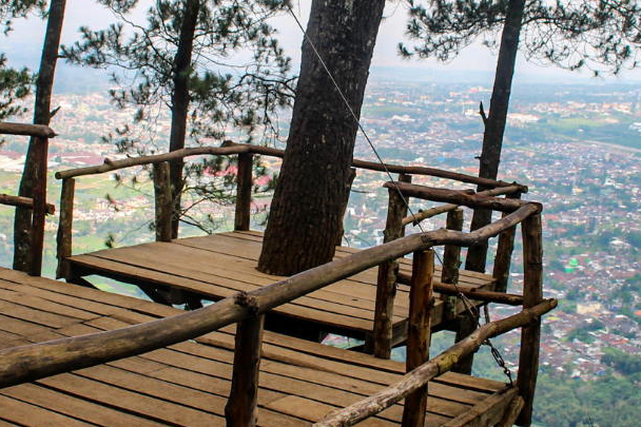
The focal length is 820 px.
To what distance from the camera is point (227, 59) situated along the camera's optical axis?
9924 millimetres

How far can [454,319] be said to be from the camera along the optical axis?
5.95m

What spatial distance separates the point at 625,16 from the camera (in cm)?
874

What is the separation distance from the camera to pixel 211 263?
20.2 feet

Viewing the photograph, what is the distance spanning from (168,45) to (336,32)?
4.84 m

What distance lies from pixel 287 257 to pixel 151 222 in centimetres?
419

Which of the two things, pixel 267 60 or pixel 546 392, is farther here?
pixel 546 392

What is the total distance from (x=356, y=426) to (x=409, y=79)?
35.9 metres

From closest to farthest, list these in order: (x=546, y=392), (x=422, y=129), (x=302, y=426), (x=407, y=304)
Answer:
1. (x=302, y=426)
2. (x=407, y=304)
3. (x=546, y=392)
4. (x=422, y=129)

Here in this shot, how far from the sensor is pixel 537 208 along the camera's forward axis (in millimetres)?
4240

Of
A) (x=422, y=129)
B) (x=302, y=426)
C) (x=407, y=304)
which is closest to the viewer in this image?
(x=302, y=426)

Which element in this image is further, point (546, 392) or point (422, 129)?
point (422, 129)

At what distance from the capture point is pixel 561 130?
42.1 m

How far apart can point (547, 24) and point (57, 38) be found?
18.2ft

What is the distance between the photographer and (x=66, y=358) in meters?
1.83

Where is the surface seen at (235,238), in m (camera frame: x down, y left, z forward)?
(0.21, 0.72, 7.11)

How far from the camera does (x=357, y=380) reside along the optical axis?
4.07 m

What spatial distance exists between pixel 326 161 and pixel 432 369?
2.78 meters

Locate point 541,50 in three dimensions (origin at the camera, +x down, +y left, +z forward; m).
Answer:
(-1.91, -2.58, 9.30)

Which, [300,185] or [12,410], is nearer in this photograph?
[12,410]

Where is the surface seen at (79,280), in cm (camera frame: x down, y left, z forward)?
(47, 170, 592)

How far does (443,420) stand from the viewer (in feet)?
12.1

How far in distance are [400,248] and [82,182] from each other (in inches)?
999
